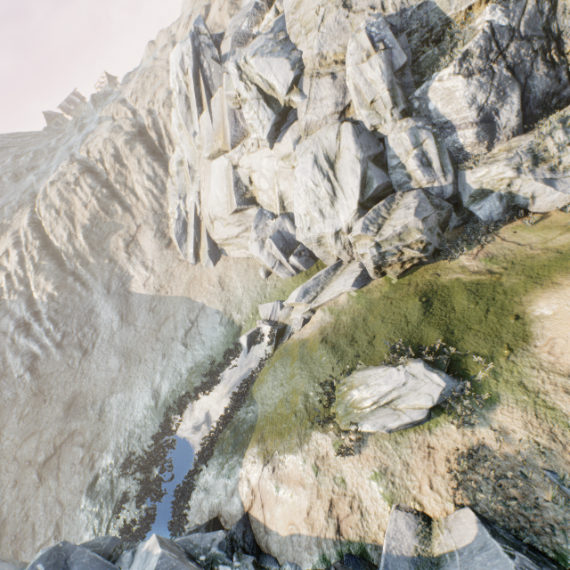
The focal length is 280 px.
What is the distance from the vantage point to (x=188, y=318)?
2152cm

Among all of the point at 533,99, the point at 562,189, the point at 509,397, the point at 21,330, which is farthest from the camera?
the point at 21,330

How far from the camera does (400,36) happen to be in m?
11.7

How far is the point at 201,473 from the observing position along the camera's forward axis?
13469 mm

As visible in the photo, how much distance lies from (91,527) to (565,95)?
2988 cm

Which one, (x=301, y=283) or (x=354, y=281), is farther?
(x=301, y=283)

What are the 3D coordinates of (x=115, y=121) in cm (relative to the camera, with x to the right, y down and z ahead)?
(-2309, -2224, 3878)

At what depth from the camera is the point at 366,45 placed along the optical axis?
38.5 feet

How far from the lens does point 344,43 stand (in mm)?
13430

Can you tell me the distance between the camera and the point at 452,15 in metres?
10.9

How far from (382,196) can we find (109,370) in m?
23.6

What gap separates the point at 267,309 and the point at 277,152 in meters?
9.58

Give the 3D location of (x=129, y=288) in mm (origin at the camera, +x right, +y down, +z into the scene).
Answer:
(-14366, 288, 26344)

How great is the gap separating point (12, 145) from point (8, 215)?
147 feet

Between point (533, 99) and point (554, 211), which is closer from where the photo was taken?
point (554, 211)

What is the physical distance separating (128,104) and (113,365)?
1512 inches

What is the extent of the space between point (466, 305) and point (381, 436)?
509cm

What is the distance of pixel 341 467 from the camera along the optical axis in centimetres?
873

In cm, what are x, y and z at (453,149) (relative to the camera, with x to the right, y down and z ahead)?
(704, -566, 1188)

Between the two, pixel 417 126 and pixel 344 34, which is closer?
pixel 417 126

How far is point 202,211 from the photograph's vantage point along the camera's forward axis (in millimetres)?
23375

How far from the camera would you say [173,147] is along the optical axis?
1160 inches

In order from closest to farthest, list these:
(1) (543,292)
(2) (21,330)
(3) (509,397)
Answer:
(3) (509,397), (1) (543,292), (2) (21,330)
